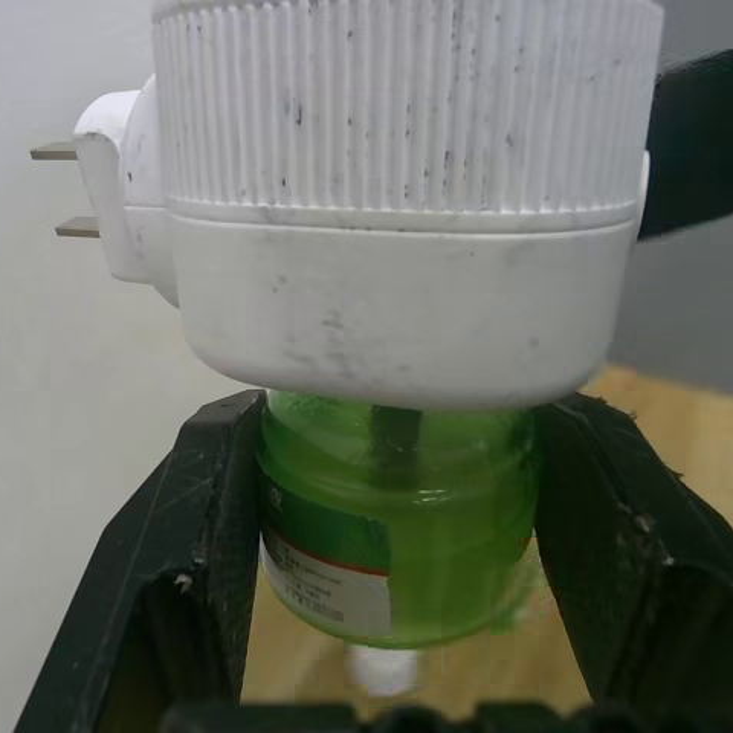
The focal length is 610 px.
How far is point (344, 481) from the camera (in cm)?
7.3
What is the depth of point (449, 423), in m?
0.072
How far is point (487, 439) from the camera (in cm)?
7.4
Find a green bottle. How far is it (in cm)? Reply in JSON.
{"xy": [393, 527], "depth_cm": 7.3}
